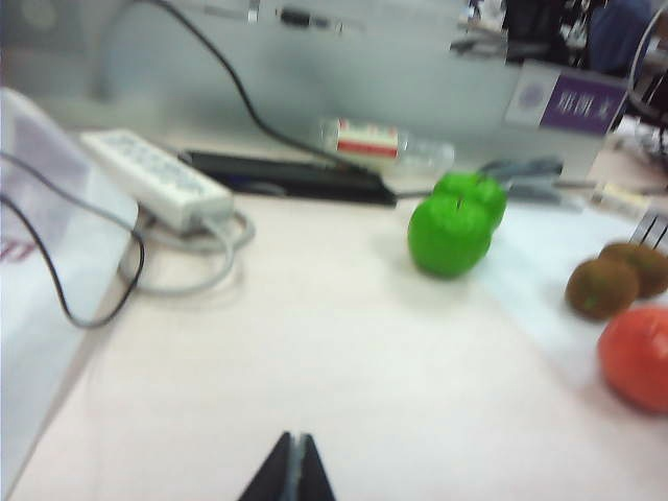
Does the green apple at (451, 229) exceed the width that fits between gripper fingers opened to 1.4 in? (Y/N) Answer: Y.
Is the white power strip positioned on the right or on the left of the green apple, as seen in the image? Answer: Left.
